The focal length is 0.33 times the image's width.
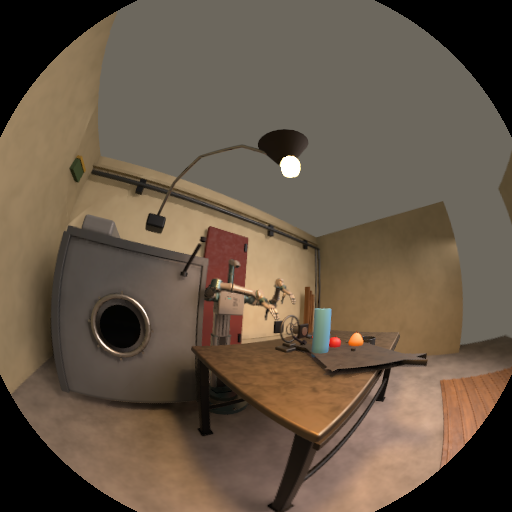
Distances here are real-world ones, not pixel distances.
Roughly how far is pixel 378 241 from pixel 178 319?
3.805 meters

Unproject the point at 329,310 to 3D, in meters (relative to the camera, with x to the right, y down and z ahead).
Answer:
(0.451, 0.334, 0.940)

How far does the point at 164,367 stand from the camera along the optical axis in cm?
99.6

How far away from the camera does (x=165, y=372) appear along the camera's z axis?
98.7 centimetres

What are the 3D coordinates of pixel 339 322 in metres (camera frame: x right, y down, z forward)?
(1.905, 1.517, 3.352)

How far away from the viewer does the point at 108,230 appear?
93.9 cm

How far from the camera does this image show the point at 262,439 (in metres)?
0.755

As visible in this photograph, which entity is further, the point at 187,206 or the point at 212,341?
the point at 187,206

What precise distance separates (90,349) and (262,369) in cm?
123.3

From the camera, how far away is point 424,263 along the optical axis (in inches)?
81.82

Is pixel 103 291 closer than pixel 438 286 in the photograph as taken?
Yes

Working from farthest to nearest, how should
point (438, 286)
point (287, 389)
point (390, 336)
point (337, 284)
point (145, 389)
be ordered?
point (337, 284) → point (438, 286) → point (390, 336) → point (145, 389) → point (287, 389)

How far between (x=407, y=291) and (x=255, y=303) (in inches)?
117.02

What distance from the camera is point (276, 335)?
2976 millimetres

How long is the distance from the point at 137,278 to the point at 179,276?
1.115ft

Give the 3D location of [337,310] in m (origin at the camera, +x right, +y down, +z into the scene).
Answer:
(1.881, 1.258, 3.477)

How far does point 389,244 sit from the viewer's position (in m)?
2.770

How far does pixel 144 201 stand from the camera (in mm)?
1968

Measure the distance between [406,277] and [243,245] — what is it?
10.492 ft

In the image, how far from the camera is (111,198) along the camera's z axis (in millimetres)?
1651

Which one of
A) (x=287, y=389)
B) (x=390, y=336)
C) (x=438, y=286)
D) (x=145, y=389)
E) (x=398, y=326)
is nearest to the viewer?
(x=287, y=389)

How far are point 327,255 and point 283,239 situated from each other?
53.06 inches

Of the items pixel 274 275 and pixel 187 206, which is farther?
pixel 274 275
